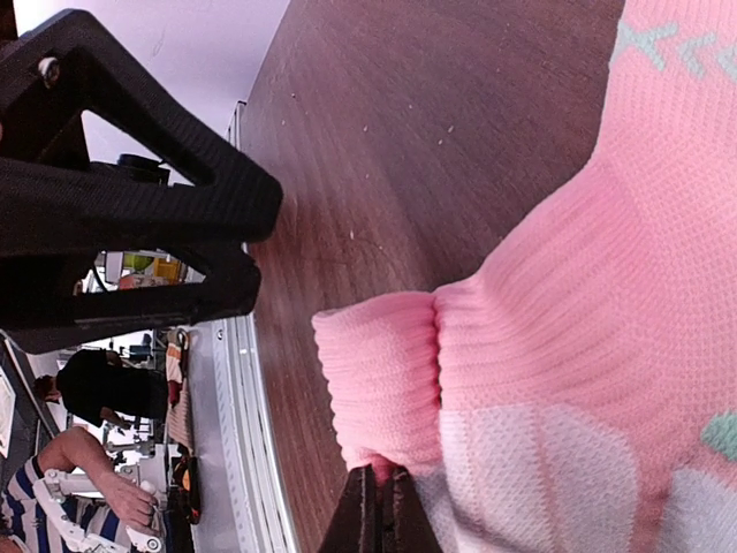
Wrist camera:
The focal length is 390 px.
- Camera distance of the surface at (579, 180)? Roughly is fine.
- Roughly 7 cm from the viewpoint.
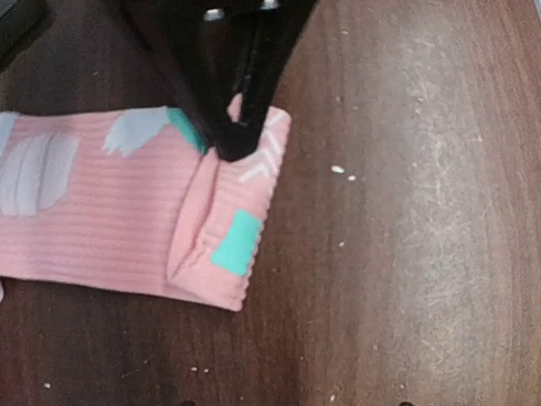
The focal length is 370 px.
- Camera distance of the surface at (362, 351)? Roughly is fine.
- Roughly 15 cm from the viewpoint.
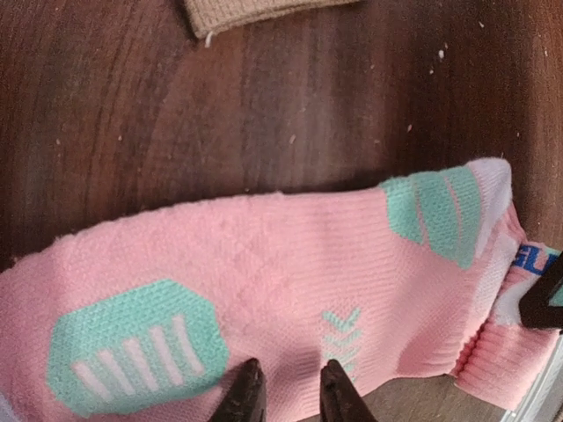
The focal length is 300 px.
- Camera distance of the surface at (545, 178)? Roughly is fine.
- Roughly 14 cm from the viewpoint.
